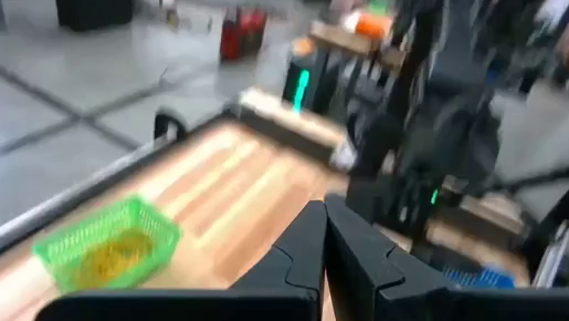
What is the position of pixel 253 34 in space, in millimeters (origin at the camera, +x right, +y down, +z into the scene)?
(-302, -1228, 3491)

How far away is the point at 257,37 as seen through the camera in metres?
3.553

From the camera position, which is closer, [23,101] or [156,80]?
[23,101]

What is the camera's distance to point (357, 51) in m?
1.719

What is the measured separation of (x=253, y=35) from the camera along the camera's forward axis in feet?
11.453

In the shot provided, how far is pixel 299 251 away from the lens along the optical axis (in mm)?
72

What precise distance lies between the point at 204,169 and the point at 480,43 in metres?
0.526

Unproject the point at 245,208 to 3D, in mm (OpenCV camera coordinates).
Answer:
(-71, 89, 667)

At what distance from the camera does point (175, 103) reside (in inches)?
103.03

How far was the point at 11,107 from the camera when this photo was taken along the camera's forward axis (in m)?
2.180

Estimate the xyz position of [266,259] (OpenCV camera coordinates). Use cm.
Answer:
(-0.3, 1.9, 6.9)

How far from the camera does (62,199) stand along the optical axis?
57.0cm

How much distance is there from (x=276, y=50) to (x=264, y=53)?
0.200m

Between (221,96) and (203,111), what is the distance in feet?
0.935

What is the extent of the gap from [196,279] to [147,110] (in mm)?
2169

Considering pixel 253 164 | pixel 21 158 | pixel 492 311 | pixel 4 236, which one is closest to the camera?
pixel 492 311

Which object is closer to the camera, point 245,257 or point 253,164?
point 245,257

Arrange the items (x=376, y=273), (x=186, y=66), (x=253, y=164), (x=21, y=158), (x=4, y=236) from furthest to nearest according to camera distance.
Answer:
(x=186, y=66)
(x=21, y=158)
(x=253, y=164)
(x=4, y=236)
(x=376, y=273)

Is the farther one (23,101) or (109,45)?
(109,45)

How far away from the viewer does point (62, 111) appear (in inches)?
88.87

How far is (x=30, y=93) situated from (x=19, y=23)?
4.169 feet

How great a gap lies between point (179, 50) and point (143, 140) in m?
1.527

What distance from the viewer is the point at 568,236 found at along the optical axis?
2.065 feet
